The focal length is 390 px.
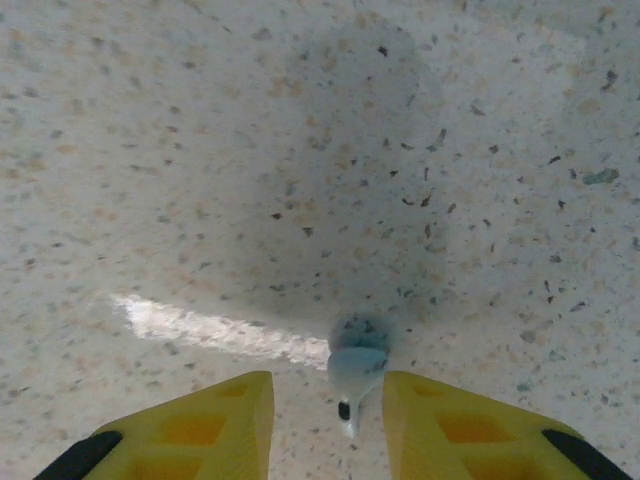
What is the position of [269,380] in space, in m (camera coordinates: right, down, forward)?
(-0.012, 0.031, 0.088)

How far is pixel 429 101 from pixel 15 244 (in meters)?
0.113

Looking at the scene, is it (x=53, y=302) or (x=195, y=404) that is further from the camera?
(x=53, y=302)

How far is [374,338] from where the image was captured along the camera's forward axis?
0.356 feet

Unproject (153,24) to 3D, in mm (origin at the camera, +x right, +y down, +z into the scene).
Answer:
(-36, -47, 83)

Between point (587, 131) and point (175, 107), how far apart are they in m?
0.093

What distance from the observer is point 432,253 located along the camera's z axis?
0.322 feet

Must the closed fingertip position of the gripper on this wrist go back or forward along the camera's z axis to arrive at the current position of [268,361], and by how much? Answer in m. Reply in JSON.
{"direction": "forward", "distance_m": 0.021}

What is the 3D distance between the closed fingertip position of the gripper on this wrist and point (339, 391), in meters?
0.010

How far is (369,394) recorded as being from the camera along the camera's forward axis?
0.379 ft

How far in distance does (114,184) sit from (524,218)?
10.1cm

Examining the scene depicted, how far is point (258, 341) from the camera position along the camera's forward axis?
112 mm

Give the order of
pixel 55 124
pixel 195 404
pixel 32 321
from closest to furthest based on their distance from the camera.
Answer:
1. pixel 195 404
2. pixel 55 124
3. pixel 32 321

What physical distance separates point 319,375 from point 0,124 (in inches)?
4.10

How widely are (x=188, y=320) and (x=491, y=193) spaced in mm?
87

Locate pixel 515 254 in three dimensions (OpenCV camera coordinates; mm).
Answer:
(48, 3, 97)

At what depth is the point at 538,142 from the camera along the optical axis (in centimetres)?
8.7

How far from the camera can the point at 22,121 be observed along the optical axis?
0.305 feet

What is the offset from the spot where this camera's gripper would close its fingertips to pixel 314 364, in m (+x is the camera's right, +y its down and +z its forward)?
(-0.003, 0.000, 0.020)

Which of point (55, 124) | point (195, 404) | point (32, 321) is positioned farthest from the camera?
point (32, 321)

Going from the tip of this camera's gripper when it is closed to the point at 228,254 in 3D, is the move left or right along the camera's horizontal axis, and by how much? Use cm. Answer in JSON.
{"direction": "left", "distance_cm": 2.6}

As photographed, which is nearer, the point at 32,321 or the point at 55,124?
the point at 55,124

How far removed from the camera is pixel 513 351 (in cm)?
10.7

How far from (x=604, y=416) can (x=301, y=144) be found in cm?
11.6

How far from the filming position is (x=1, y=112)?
0.092 m

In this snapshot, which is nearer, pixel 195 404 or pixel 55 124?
pixel 195 404

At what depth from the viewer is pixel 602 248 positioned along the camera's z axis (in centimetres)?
9.5
